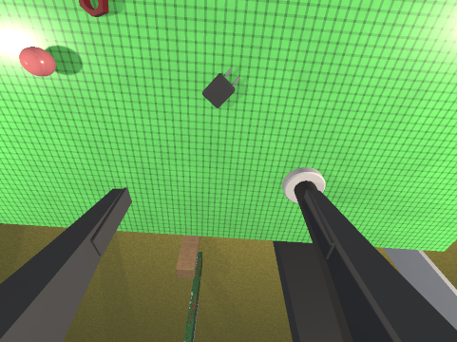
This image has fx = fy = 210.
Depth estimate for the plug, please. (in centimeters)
34.6 cm.
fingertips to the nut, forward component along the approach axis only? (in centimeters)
26.5 cm.
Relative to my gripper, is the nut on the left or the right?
Left.
